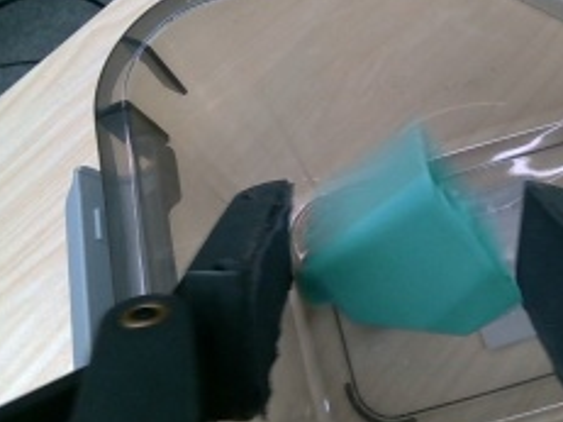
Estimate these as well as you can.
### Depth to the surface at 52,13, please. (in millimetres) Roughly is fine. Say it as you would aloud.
One thousand two hundred seventy-one millimetres

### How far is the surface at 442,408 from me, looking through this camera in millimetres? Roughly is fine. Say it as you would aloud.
Two hundred eighteen millimetres

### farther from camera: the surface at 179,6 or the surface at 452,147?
The surface at 452,147

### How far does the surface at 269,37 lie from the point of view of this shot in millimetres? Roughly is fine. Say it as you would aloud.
One hundred seventy-five millimetres

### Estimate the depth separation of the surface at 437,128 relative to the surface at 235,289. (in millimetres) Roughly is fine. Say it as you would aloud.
One hundred ninety millimetres

